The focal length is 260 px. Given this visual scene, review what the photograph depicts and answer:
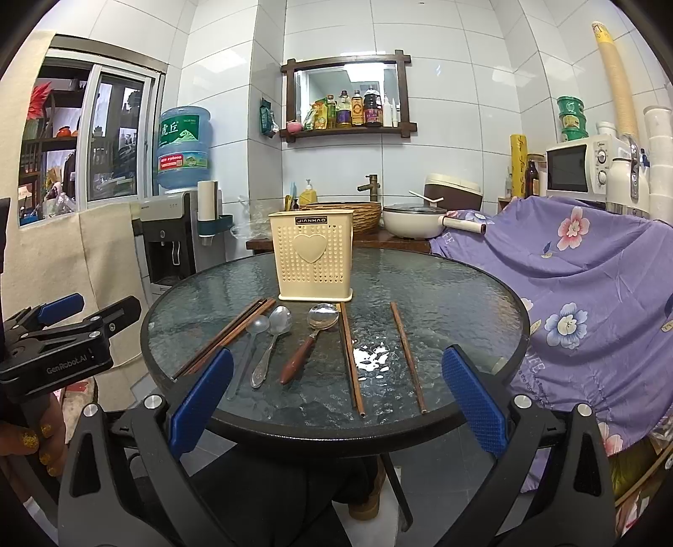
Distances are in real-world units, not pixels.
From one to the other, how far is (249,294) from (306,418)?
1.123ft

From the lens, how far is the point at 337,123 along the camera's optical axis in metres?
1.258

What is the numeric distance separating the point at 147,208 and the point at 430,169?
4.842 ft

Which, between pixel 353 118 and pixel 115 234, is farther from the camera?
pixel 353 118

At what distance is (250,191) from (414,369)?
1.125 metres

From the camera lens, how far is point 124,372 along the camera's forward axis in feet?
2.777

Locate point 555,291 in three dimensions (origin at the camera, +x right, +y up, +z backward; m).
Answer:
(0.649, -0.059, -0.562)

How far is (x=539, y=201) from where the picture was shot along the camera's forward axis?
83.3 centimetres

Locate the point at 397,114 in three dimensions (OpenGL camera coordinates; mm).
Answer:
(340, 872, -1222)

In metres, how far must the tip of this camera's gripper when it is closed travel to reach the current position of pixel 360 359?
0.179

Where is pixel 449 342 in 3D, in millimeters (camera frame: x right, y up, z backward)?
(151, -95, -313)

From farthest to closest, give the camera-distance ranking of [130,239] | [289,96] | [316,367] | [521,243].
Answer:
1. [289,96]
2. [130,239]
3. [521,243]
4. [316,367]

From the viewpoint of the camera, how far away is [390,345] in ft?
1.043

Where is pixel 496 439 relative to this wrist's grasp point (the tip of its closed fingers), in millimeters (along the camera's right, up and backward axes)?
(48, -14, 74)

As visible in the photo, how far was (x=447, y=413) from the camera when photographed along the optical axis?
0.193m

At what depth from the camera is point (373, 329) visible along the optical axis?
0.363 metres

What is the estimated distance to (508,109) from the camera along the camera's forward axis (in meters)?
1.077

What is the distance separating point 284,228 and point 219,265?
41.0 centimetres

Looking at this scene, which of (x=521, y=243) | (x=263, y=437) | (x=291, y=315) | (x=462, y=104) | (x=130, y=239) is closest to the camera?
(x=263, y=437)

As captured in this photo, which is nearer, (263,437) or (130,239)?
(263,437)

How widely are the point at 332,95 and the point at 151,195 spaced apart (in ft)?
3.713

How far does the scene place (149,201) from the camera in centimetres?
91.5

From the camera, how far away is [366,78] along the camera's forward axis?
1.216m

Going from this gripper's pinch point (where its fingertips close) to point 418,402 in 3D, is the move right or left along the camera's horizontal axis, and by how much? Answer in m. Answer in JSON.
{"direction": "right", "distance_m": 0.078}

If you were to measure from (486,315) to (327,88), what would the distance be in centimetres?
151.1

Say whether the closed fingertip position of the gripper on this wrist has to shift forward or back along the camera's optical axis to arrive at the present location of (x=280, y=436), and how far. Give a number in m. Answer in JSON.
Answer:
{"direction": "forward", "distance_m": 0.050}
